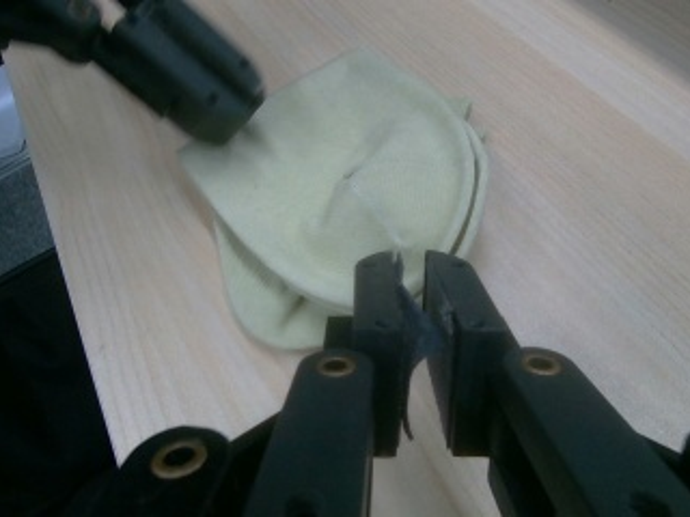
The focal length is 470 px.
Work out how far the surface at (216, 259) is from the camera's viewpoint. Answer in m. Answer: 0.161 m.
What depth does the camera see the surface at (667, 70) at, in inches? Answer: 6.3 in.
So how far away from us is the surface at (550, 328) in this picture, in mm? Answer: 127 mm.
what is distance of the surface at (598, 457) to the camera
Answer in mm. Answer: 50 mm.
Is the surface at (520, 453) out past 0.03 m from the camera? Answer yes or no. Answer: Yes.
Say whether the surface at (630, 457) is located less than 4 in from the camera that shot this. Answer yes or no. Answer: Yes.
